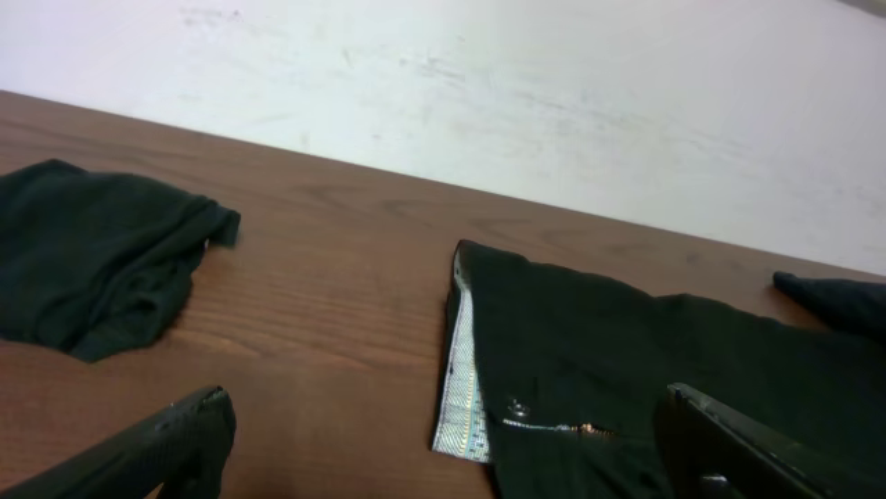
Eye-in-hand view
Which side of centre would the black garment at (105,233) appear on in a copy of this photo wrongly mirrored left-to-right once, right or left?
=> Right.
Would you need to subtract from the black garment at (105,233)'s x-coordinate to reach the centre's x?
=> No.
Would nudging the camera leftward bring the dark fabric at (586,344) closer to the middle of the view?
=> No.
